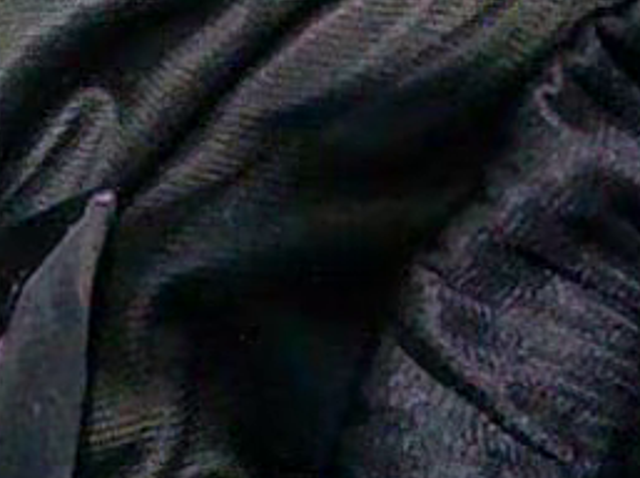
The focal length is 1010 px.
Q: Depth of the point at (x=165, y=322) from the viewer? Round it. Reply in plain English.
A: The depth is 11 centimetres.
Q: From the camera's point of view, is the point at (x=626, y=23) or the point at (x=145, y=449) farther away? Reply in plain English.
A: The point at (x=145, y=449).
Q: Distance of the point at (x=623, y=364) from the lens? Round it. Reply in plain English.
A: 9 centimetres.
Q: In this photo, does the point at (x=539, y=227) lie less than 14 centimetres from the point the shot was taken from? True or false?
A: true
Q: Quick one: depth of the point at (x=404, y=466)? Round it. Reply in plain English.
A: The depth is 10 centimetres.
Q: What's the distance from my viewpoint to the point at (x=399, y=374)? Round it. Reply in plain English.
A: That's 10 centimetres.
